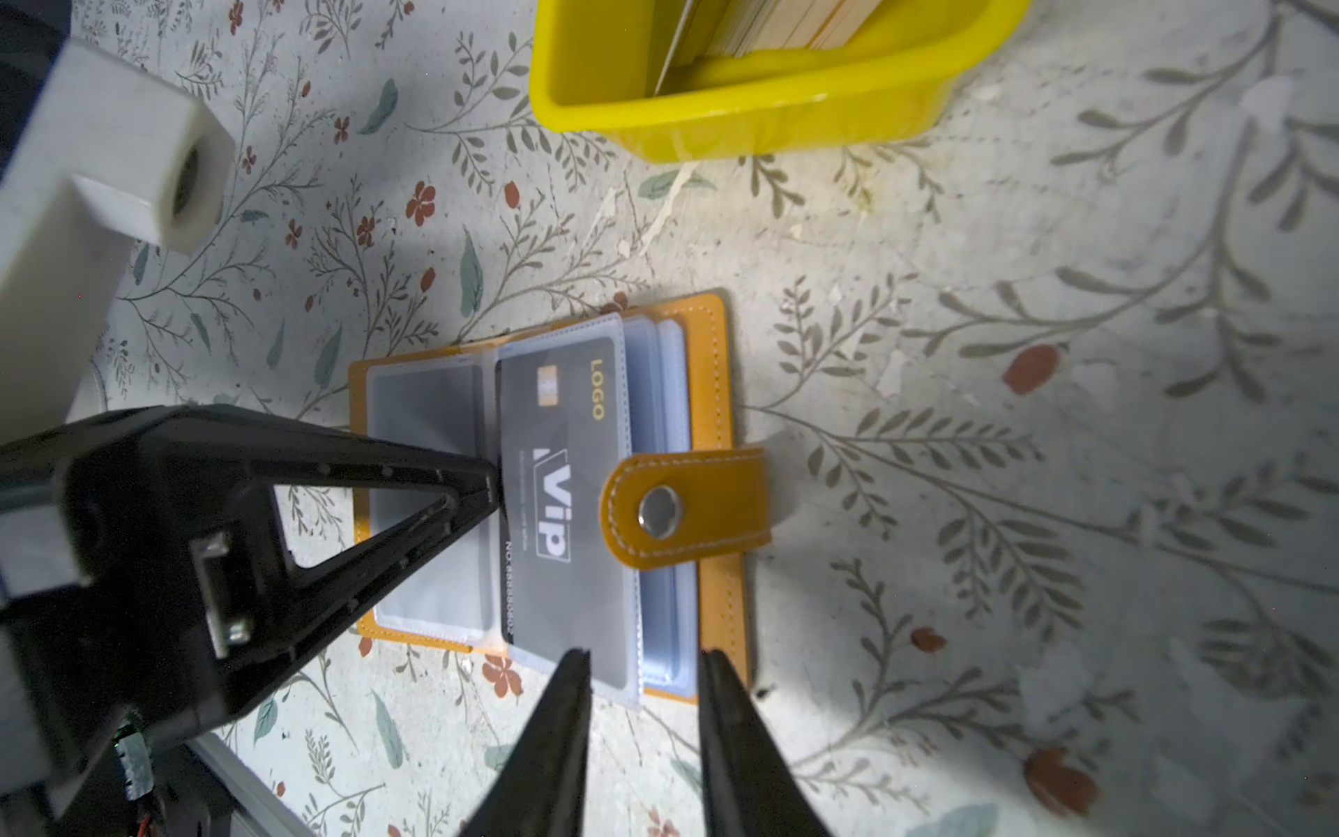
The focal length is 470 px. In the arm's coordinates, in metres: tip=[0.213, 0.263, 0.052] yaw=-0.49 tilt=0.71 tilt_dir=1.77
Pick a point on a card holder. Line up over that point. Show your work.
Card holder: at (704, 542)
Where the gripper would land: (703, 619)
Offset right in the image ≈ 0.010 m
Offset up in the image ≈ 0.024 m
Image right, in the arm's axes = (cos(yaw), sin(yaw)) = (cos(-0.49), sin(-0.49)) = (0.882, -0.471)
Image up, in the arm's axes = (-sin(yaw), cos(yaw)) = (0.471, 0.882)
Move = offset right × image right + offset up × image up = 0.010 × (0.882, -0.471) + 0.024 × (0.471, 0.882) = (0.020, 0.016) m
Goal = tip + move = (0.213, 0.263) + (0.020, 0.016) = (0.233, 0.279) m
Distance to move = √(0.020² + 0.016²) = 0.026 m
Lined up before moving (within 0.02 m)? 0.026 ≥ 0.02, so no
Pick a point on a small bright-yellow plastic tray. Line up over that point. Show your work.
Small bright-yellow plastic tray: at (764, 102)
Where the gripper would land: (703, 619)
Offset right in the image ≈ 0.027 m
Offset up in the image ≈ 0.103 m
Image right, in the arm's axes = (cos(yaw), sin(yaw)) = (cos(-0.49), sin(-0.49)) = (0.882, -0.471)
Image up, in the arm's axes = (-sin(yaw), cos(yaw)) = (0.471, 0.882)
Move = offset right × image right + offset up × image up = 0.027 × (0.882, -0.471) + 0.103 × (0.471, 0.882) = (0.072, 0.078) m
Goal = tip + move = (0.213, 0.263) + (0.072, 0.078) = (0.285, 0.341) m
Distance to move = √(0.072² + 0.078²) = 0.106 m
Lined up before moving (within 0.02 m)? 0.106 ≥ 0.02, so no
